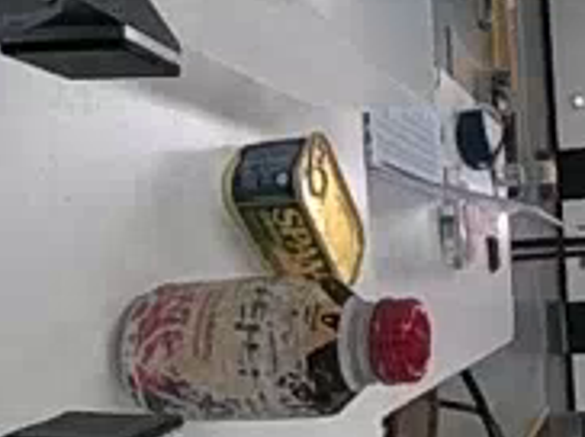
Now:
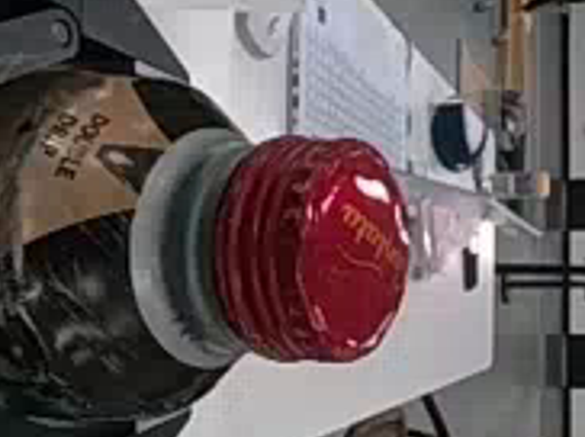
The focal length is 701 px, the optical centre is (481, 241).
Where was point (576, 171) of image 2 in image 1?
[565, 142]
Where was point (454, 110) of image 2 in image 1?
[474, 116]
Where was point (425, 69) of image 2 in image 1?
[449, 83]
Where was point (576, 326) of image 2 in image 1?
[574, 293]
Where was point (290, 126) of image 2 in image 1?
[366, 156]
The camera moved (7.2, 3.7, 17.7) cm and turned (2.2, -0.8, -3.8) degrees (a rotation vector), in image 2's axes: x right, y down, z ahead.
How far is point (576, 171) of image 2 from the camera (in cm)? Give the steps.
Same point in image 1: (565, 142)
Lens distortion: small
Without the rotation = (565, 142) rotated by (-2.2, 0.8, 3.8) degrees = (580, 175)
Disparity in x = 580 - 576 = 4 px, too small to triangulate
Depth by eye ≈ 821.4 cm
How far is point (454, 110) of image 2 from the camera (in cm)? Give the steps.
Same point in image 1: (474, 116)
Lens distortion: small
Without the rotation = (474, 116) rotated by (-2.2, 0.8, 3.8) degrees = (491, 144)
Disparity in x = 491 - 454 = 37 px
Pixels from centre = 491 - 481 = 10 px
Depth = (focal length · move right - pixels from centre · move ahead) / disparity = (701 · 7.2 - 10 · 17.7) / 37 = (5047.2 - 177) / 37 = 4870.2 / 37 = 131.6 cm
